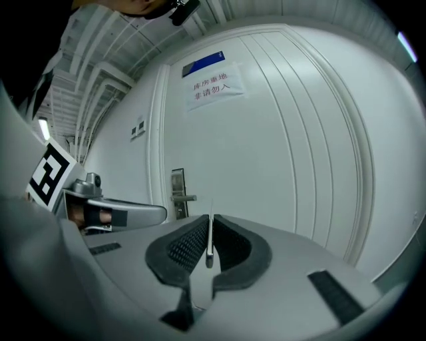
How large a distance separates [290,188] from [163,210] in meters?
0.375

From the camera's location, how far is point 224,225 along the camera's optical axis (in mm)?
86

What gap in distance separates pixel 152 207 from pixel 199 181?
0.974 ft

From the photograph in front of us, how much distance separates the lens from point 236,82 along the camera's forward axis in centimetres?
38.0

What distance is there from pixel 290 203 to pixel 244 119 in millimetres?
351

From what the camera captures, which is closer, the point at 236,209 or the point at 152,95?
the point at 236,209

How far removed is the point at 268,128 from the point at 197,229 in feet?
1.255

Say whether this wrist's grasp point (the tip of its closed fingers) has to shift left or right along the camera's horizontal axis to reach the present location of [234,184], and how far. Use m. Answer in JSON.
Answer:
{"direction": "right", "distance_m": 0.087}

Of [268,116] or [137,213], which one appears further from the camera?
[268,116]

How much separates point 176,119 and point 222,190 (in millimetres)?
424

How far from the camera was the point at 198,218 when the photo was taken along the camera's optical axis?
0.317 feet

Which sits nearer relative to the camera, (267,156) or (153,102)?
(267,156)

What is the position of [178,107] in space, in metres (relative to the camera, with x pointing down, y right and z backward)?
(-0.320, -0.192, -0.491)

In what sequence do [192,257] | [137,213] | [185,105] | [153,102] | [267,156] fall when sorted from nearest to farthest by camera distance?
1. [192,257]
2. [137,213]
3. [267,156]
4. [185,105]
5. [153,102]

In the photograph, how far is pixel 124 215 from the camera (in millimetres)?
84

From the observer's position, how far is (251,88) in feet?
1.163

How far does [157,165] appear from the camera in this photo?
0.502 metres

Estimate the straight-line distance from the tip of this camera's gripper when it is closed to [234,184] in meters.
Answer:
0.271

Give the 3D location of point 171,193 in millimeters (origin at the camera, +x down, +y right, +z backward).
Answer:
(134, -210, -469)

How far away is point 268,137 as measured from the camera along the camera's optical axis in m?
0.329

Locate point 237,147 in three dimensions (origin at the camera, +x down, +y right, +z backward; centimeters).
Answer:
(-6.9, 9.1, -36.7)

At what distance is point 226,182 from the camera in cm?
37.5

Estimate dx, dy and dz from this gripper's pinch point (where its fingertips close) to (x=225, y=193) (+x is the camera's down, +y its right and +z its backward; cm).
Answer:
(5.5, 5.1, -26.7)

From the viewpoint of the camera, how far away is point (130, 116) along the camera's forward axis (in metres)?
0.712

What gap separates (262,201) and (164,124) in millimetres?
613

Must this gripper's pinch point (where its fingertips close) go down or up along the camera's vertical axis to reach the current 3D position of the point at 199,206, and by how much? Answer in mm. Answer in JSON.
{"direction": "down", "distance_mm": 122}

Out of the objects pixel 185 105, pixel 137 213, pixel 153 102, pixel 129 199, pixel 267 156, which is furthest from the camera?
pixel 129 199
